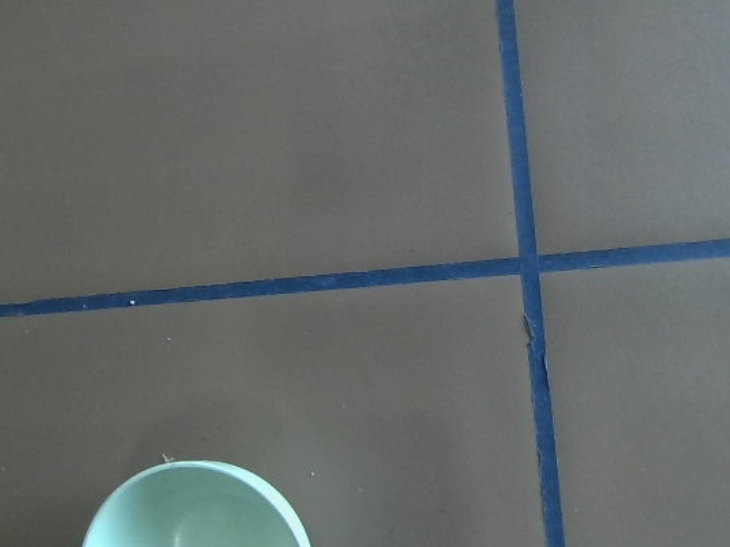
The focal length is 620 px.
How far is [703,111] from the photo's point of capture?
35.5cm

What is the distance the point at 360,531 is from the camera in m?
0.378

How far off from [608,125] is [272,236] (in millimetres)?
210

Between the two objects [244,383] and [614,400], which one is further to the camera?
[244,383]

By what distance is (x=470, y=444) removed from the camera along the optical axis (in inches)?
14.50

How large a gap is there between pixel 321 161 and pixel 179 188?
97 millimetres

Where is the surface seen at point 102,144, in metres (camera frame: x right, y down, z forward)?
(-0.178, -0.088, 0.417)

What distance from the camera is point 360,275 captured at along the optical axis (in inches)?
15.11

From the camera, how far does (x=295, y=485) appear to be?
1.266 feet

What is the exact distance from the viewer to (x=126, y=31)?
41.8 centimetres

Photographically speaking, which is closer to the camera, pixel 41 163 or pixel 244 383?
pixel 244 383

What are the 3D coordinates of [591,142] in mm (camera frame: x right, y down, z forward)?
(131, -76, 365)

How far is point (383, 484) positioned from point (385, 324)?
9.6 cm

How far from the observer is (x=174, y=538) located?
380 mm

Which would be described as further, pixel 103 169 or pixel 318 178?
pixel 103 169

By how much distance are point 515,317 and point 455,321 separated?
3.4cm

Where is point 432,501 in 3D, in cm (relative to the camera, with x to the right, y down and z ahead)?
(4.0, 13.4, 37.1)

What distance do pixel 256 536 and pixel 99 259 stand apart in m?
0.206

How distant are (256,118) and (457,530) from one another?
11.04 inches

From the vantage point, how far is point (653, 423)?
353 mm

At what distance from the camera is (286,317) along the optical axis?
15.38 inches
